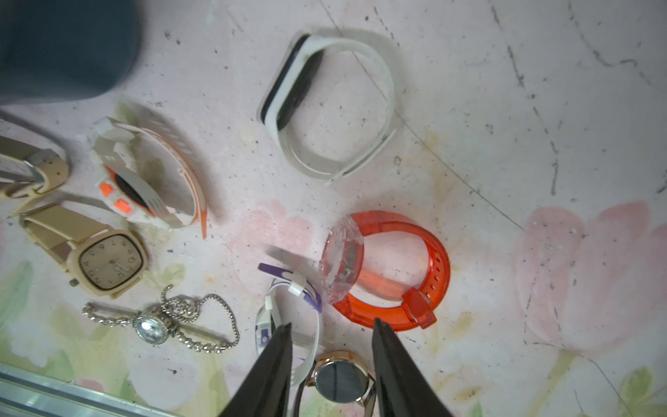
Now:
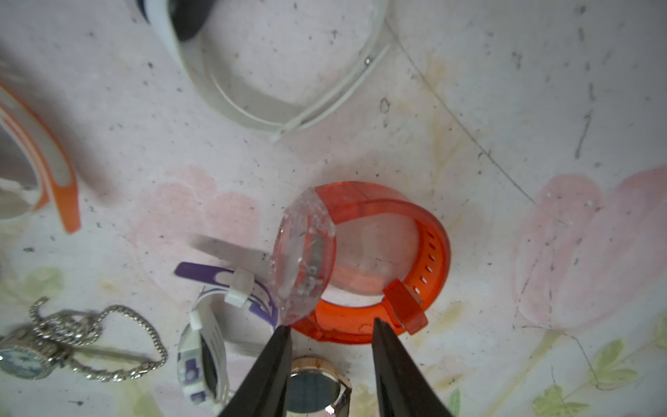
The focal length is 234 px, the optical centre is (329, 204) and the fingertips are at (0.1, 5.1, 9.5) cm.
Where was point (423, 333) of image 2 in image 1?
[440, 339]
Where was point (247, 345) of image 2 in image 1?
[297, 335]
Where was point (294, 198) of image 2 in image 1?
[336, 221]
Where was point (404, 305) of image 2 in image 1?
[418, 306]
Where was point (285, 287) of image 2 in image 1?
[330, 277]
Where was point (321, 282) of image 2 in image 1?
[354, 272]
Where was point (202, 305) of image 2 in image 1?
[272, 293]
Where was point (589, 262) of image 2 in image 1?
[587, 283]
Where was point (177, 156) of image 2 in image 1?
[265, 193]
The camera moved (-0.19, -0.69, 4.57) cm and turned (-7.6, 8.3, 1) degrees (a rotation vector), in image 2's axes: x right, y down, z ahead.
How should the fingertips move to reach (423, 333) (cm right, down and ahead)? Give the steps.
Match in image 1: (440, 339)
Lens distortion: small
With the camera's turn undone = (440, 339) rotated by (7.6, -8.3, -1) degrees = (397, 293)
Parallax in y = 293 - 333 = -40 px
Pixels from centre = 293 - 204 = 89 px
Depth = (focal length · move down - pixels from centre · move ahead) / parallax = (234 · (-0.69) - 89 · 4.57) / (-40) = (-161.46 - 406.73) / (-40) = -568.19 / (-40) = 14.2 cm
Right of the camera ≈ 5.7 cm
Down from the camera ≈ 7.3 cm
Offset = (right, down, depth) - fingertips = (5.7, 7.3, 14.2) - (0.1, 5.1, 9.5) = (5.6, 2.2, 4.7) cm
If I closed now, would that point be between the fingertips? no
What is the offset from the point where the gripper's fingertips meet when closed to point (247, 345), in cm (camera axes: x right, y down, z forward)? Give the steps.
Match in image 1: (297, 335)
Lens distortion: small
With the camera's turn undone = (297, 335) rotated by (7.6, -8.3, -1) degrees = (267, 301)
Parallax in y = 301 - 345 = -44 px
Pixels from centre = 301 - 204 = 97 px
Depth = (focal length · move down - pixels from centre · move ahead) / parallax = (234 · (-0.69) - 97 · 4.57) / (-44) = (-161.46 - 443.29) / (-44) = -604.75 / (-44) = 13.7 cm
Right of the camera ≈ -4.8 cm
Down from the camera ≈ 7.7 cm
Offset = (right, down, depth) - fingertips = (-4.8, 7.7, 13.7) - (0.1, 5.1, 9.5) = (-4.9, 2.6, 4.2) cm
If I closed now, would that point be between the fingertips? no
